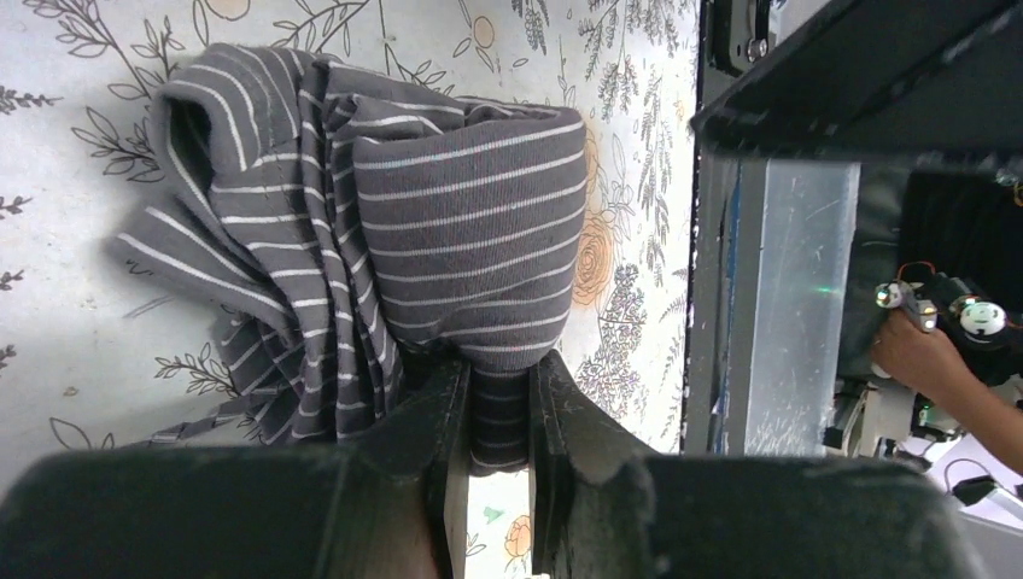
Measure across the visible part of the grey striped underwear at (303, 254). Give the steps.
Real size ≈ 9.0 cm
Opposite edges: (118, 238), (572, 278)
Apparent size = √((572 - 118)² + (278 - 238)²) = 456 px
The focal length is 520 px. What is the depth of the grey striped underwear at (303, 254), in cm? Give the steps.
Distance = focal length × real size / apparent size = 520 × 9.0 / 456 = 10.3 cm
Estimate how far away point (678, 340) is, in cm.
30.5
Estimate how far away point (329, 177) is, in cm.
10.8
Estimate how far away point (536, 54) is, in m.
0.182
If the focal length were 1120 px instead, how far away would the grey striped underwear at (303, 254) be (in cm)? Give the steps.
Distance = focal length × real size / apparent size = 1120 × 9.0 / 456 = 22.1 cm
